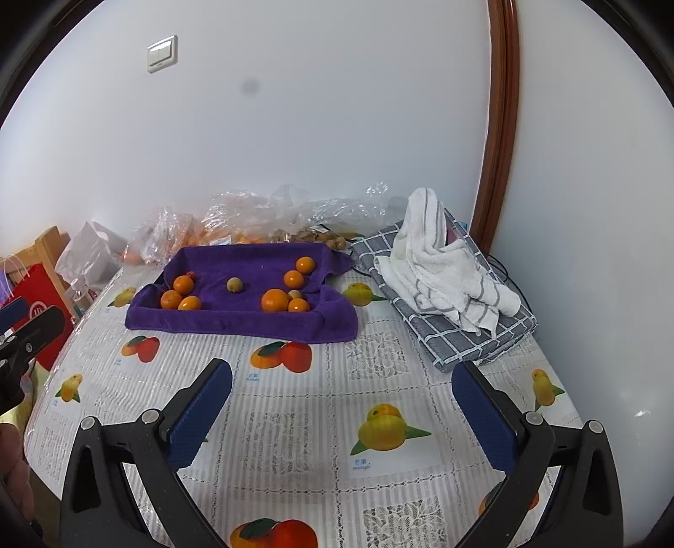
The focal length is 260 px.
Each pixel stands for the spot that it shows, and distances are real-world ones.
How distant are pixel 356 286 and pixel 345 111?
37.5 centimetres

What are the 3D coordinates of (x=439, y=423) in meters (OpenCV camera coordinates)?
(0.111, 0.155, 0.252)

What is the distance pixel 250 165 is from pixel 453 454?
2.105ft

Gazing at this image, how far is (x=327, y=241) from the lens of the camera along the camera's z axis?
0.550m

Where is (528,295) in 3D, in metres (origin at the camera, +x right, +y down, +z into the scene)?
(0.420, 0.020, 0.479)

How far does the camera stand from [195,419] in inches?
2.79

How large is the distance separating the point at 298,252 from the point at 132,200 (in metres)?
0.539

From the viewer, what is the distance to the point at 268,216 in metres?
0.534

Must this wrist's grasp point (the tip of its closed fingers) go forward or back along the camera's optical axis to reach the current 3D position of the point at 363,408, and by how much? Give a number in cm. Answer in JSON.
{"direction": "forward", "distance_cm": 14.6}

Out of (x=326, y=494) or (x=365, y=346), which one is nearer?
(x=326, y=494)

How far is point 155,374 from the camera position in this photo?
288mm

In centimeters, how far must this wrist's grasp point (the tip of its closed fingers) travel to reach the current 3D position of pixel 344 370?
20.1

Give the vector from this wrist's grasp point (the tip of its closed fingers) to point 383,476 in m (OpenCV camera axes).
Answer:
(0.040, 0.151, 0.076)

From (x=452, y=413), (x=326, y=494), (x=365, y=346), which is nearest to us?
(x=326, y=494)

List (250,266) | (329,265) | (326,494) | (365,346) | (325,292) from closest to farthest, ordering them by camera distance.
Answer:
(326,494) → (365,346) → (325,292) → (329,265) → (250,266)

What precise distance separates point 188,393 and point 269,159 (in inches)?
22.13

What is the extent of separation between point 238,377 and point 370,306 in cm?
23.0

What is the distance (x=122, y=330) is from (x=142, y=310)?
78 millimetres

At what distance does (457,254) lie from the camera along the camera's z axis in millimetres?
358

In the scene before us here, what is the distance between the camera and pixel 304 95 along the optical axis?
438 mm

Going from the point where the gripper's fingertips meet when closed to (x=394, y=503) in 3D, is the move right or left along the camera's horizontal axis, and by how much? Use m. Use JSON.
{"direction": "right", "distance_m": 0.049}

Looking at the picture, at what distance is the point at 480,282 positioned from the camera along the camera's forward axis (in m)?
0.359

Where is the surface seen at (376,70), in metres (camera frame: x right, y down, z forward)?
(0.074, -0.459, 0.407)

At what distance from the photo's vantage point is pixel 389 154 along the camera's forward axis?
53.2 cm

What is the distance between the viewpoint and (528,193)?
440mm

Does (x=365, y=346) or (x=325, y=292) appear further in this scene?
(x=325, y=292)

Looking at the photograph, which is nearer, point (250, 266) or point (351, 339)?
point (351, 339)
